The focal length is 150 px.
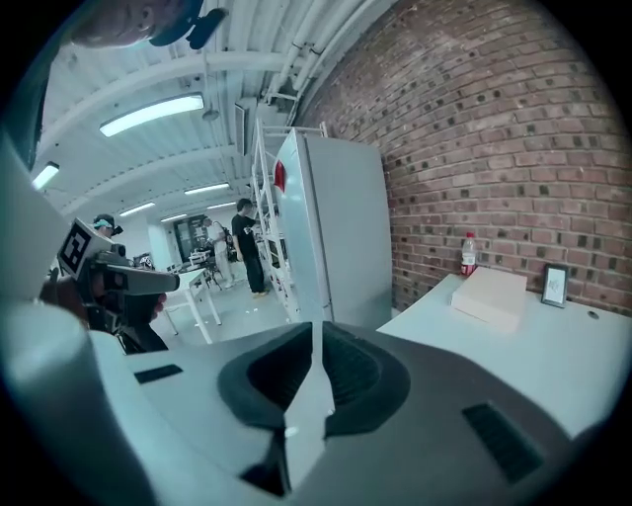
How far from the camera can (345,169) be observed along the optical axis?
27.47 inches

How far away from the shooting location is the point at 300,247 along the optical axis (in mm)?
812

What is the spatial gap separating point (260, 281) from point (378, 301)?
80.15 inches

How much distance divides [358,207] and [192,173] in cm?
414.1

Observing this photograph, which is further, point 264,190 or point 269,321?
point 269,321

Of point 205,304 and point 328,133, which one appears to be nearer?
point 328,133

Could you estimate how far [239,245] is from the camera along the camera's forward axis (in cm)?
227.1

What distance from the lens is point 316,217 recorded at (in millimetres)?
659

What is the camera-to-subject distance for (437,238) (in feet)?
2.24

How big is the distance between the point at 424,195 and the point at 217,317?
243.9cm

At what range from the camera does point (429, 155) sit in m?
0.60

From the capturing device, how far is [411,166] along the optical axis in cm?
70.7

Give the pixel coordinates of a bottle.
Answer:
(469, 253)

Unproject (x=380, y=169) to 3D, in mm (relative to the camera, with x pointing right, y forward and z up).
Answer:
(397, 808, 502)

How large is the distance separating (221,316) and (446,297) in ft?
8.26

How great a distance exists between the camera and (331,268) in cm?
72.2

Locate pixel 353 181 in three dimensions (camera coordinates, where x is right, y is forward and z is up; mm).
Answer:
(194, 725, 365)

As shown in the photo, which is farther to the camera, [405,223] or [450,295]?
[405,223]
